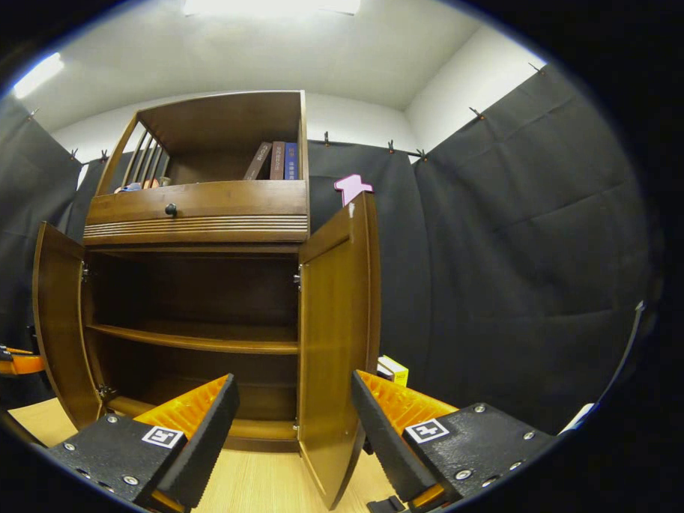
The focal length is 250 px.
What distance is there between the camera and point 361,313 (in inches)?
7.34

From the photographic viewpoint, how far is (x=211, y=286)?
0.74m

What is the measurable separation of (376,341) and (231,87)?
9.303ft

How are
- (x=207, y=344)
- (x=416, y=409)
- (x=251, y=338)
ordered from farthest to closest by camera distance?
(x=251, y=338), (x=207, y=344), (x=416, y=409)

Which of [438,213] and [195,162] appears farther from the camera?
[438,213]

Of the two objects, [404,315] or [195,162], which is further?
[404,315]

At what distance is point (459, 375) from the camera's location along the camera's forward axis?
2.719 ft

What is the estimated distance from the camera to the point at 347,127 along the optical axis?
81.47 inches

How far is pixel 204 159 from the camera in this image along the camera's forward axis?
2.664ft

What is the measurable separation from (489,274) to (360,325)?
870mm

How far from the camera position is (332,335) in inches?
10.15

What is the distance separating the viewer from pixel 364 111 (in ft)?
7.28

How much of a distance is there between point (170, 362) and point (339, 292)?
0.87 meters

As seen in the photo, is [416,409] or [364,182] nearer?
[416,409]

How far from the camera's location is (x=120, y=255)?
16.85 inches

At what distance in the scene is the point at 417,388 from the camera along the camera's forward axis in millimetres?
987

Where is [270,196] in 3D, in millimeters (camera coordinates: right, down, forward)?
(-139, -139, 451)

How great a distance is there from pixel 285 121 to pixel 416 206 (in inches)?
32.27

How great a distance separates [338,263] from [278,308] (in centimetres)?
61.0

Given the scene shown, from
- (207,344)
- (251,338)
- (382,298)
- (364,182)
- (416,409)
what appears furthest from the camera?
(364,182)

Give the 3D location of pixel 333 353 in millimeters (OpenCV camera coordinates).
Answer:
(-5, 123, 250)

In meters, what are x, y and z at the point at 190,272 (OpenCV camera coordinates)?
(-0.537, 0.063, 0.729)

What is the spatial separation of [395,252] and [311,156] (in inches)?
27.76
